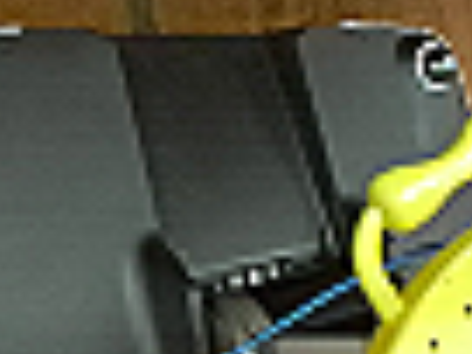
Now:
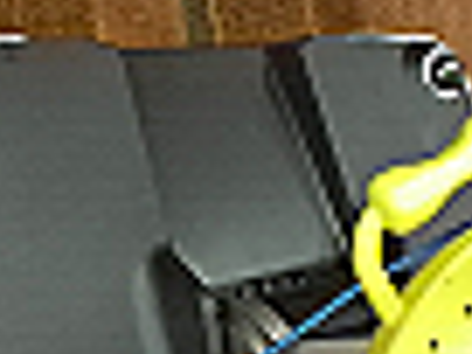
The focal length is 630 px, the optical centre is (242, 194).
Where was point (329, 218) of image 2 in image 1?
[315, 206]
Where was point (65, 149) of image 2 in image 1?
[59, 141]
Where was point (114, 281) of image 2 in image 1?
[104, 270]
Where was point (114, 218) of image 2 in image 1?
[106, 209]
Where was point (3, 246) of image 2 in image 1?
out of view
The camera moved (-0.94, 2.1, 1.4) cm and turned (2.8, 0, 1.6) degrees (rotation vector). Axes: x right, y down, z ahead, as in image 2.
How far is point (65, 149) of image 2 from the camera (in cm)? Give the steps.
In image 1: (59, 141)
Lens distortion: small
With the camera's turn undone = (59, 141) rotated by (-2.8, 0, -1.6) degrees = (59, 177)
Shift in y = 177 - 149 = 28 px
Pixels from centre = 177 - 194 = -17 px
Depth = (focal length * move down - pixels from centre * move ahead) / shift = (630 * 2.1 - (-17) * 1.4) / 28 = (1323 - (-23.8)) / 28 = 1346.8 / 28 = 48.1 cm
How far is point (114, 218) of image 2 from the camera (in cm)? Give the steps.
In image 1: (106, 209)
Lens distortion: small
With the camera's turn undone = (106, 209) rotated by (-2.8, 0, -1.6) degrees = (107, 244)
Shift in y = 244 - 218 = 26 px
Pixels from centre = 244 - 194 = 50 px
Depth = (focal length * move down - pixels from centre * move ahead) / shift = (630 * 2.1 - 50 * 1.4) / 26 = (1323 - 70) / 26 = 1253 / 26 = 48.2 cm
